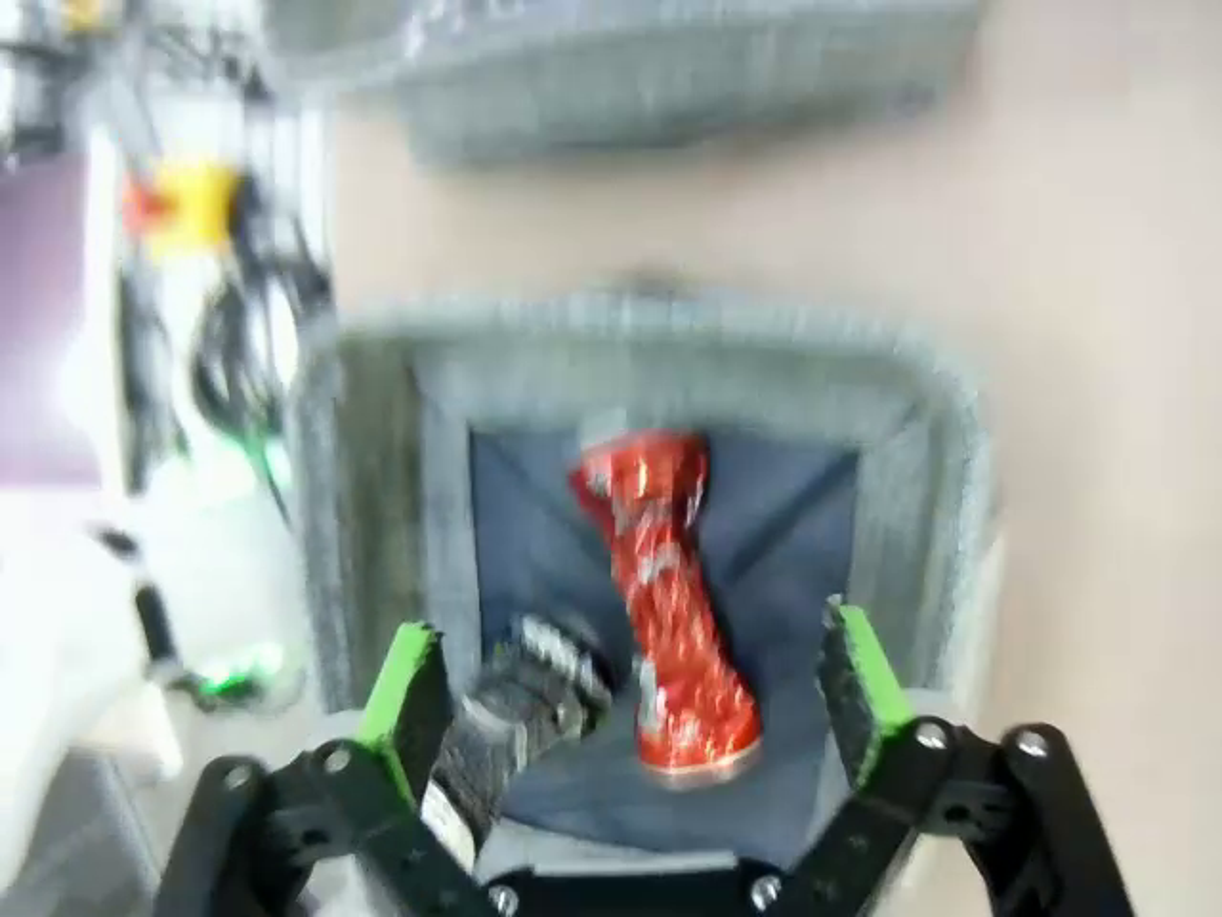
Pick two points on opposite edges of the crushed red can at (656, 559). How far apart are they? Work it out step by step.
Actual size ≈ 13.3 cm
Edges: (632, 433), (701, 782)
Apparent size = √((701 − 632)² + (782 − 433)²) = 356 px
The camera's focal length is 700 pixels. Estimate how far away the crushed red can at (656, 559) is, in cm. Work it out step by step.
Depth = focal length × actual size / apparent size = 700 × 13.3 / 356 = 26.2 cm
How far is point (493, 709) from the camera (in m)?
0.24
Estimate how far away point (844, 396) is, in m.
0.24
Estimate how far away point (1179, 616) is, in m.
0.22
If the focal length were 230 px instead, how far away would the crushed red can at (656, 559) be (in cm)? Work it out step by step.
Depth = focal length × actual size / apparent size = 230 × 13.3 / 356 = 8.6 cm
